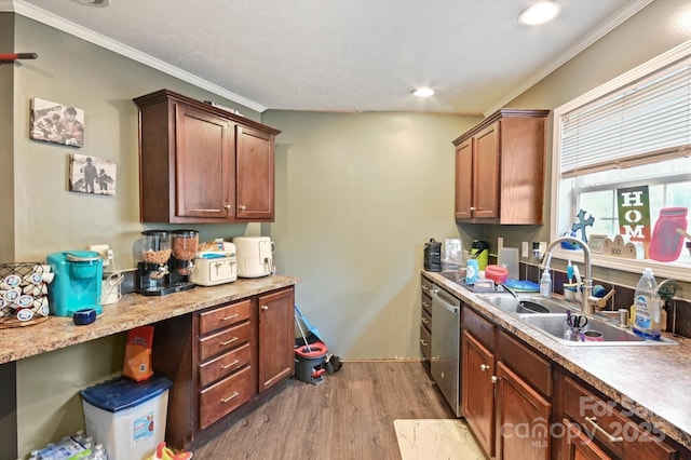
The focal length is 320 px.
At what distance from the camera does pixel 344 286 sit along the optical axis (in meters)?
3.35

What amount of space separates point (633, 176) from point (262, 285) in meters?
2.43

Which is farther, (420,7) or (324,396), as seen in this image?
(324,396)

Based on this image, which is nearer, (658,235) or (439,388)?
(658,235)

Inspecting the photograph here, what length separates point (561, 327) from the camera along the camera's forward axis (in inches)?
67.9

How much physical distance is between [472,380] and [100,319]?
7.11 ft

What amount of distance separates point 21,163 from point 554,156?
10.6 feet

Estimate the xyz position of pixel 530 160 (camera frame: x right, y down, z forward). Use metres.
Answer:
(1.37, -0.52, 2.39)

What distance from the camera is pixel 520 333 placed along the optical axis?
147cm

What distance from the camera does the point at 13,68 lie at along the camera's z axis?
168 centimetres

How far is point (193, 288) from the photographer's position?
7.59ft

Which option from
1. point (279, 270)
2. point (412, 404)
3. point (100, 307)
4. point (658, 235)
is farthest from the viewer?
point (279, 270)

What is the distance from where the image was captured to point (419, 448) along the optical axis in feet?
6.73

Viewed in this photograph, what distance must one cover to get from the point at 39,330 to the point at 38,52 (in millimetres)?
1494

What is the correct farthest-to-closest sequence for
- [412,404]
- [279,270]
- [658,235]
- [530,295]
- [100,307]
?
[279,270] → [412,404] → [530,295] → [100,307] → [658,235]

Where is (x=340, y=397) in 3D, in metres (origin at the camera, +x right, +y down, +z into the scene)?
(-0.04, 1.38, 2.64)

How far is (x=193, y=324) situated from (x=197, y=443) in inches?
31.1

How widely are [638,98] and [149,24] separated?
8.85 ft

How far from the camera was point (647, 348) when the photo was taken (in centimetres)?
127

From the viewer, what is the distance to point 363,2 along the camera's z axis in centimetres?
165

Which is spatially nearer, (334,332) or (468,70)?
(468,70)

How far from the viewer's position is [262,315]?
245cm

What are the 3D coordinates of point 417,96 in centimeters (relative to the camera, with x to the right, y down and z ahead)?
(64, -119, 288)
